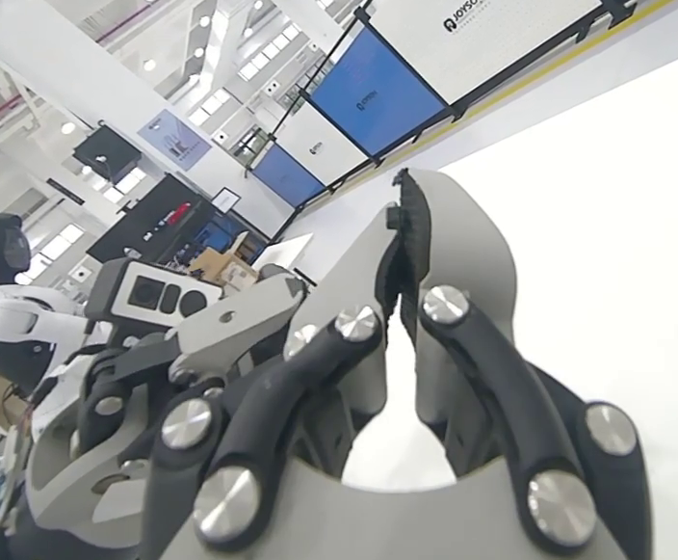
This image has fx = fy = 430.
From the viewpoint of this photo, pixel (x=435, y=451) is 34 cm away.
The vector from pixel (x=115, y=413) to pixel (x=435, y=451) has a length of 23 cm.
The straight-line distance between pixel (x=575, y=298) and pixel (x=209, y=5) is 680 cm.
